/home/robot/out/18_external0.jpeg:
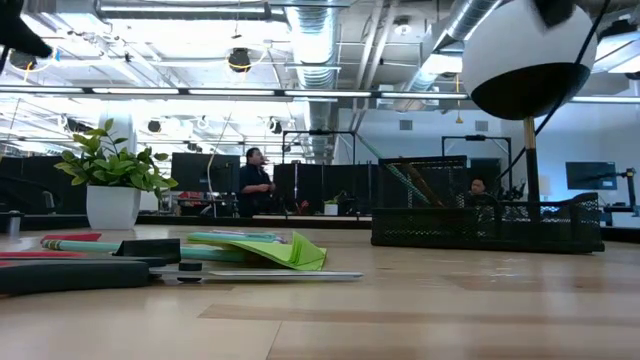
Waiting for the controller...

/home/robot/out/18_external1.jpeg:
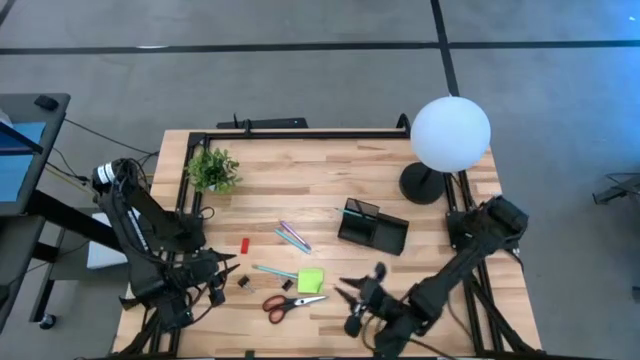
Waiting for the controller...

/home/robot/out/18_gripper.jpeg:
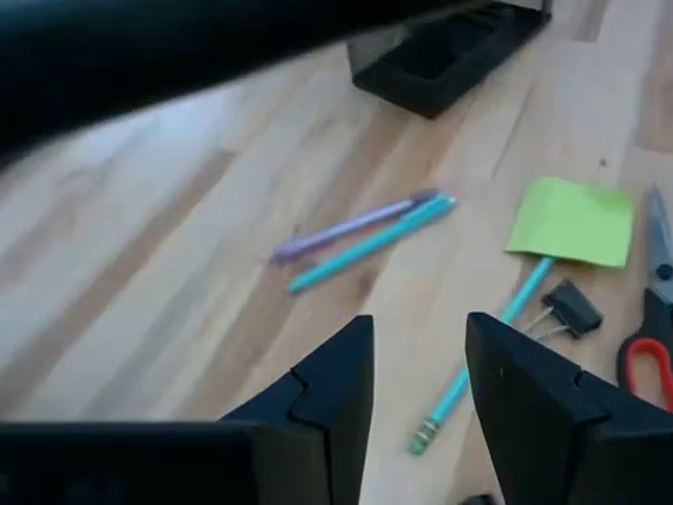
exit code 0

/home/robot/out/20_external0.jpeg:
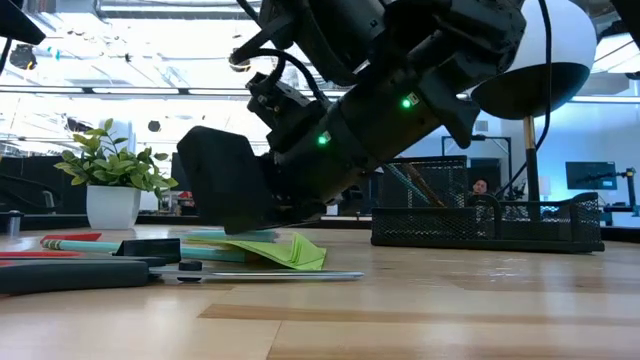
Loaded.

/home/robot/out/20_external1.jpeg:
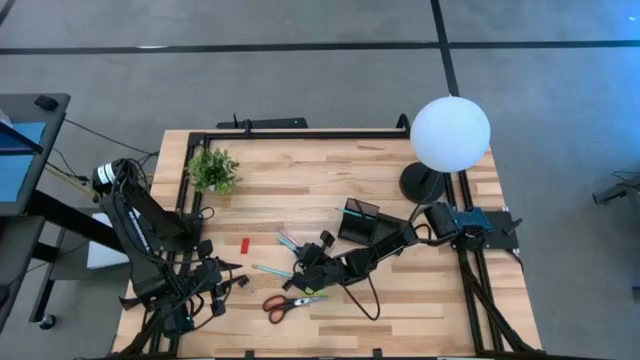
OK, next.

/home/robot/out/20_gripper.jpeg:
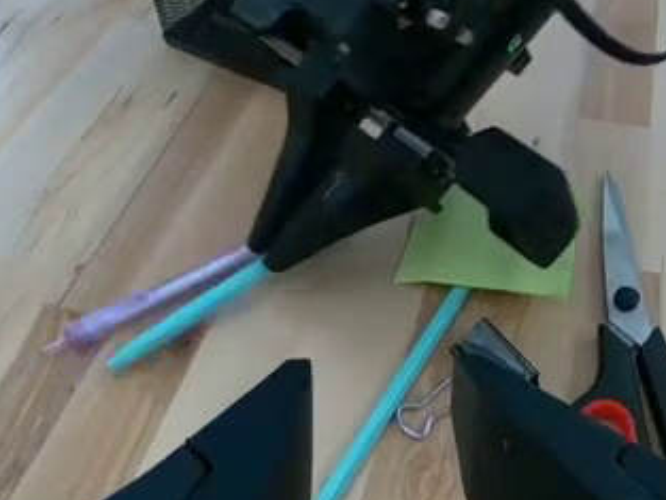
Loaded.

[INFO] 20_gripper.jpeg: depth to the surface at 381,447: 266 millimetres
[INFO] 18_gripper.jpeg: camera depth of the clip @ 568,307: 263 millimetres
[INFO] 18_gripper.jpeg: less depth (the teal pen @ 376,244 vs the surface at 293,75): the teal pen @ 376,244
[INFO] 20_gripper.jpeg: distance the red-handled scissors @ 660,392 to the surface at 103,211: 277 millimetres
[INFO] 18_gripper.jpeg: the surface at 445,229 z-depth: 328 millimetres
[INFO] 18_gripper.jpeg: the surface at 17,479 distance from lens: 38 millimetres
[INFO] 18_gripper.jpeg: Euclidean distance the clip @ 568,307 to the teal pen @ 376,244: 135 millimetres
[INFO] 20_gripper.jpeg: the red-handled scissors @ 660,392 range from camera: 264 millimetres
